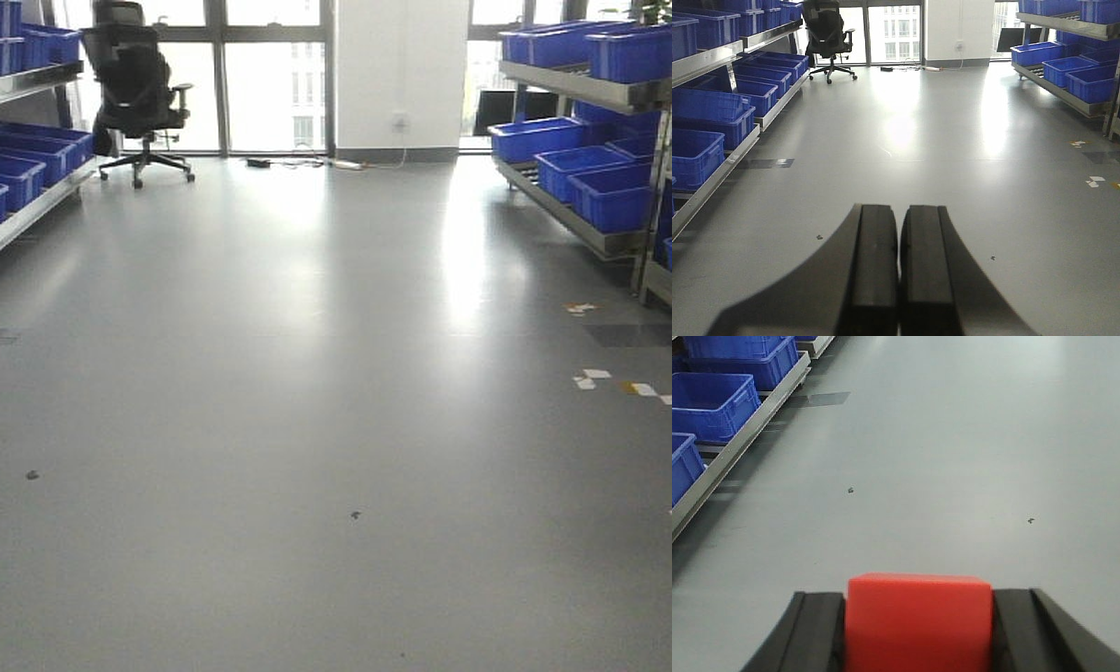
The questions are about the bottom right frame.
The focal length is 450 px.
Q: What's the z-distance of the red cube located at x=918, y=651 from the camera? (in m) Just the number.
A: 0.109
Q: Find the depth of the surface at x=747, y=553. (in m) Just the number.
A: 1.749
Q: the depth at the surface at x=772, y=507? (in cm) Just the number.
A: 192.5
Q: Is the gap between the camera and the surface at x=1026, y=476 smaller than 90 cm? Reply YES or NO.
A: NO.
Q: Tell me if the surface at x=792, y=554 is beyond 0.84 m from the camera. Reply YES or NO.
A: YES.
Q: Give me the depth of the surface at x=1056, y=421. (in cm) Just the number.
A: 182.0
